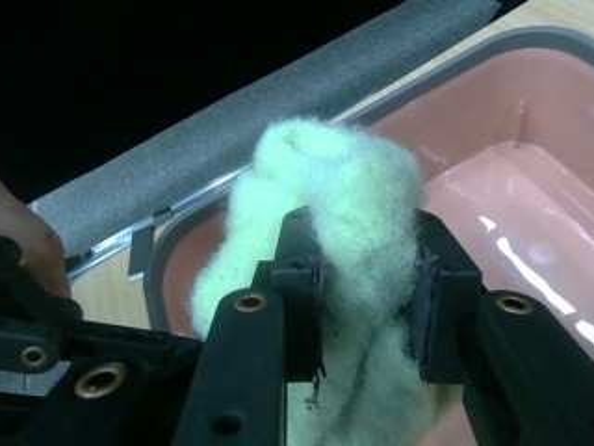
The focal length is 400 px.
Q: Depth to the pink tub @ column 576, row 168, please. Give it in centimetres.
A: 24.6
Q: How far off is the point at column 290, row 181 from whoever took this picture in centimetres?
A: 9.2
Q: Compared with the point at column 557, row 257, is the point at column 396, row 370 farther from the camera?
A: No.
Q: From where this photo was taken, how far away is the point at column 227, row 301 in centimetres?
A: 6.9
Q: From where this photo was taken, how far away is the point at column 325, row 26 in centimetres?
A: 119.3
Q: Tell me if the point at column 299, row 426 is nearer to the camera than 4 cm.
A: No.
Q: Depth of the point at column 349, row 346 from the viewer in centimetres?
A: 8.4
